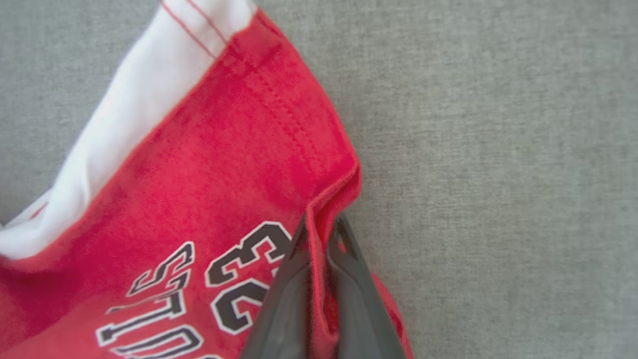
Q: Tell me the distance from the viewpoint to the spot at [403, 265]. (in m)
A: approximately 0.096 meters
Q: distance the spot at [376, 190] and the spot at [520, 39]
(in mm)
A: approximately 68 millimeters
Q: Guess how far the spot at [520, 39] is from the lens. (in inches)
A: approximately 3.4 inches
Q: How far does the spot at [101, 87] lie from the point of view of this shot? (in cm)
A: approximately 11.2 centimeters
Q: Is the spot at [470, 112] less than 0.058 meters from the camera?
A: no
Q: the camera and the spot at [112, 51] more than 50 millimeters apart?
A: yes
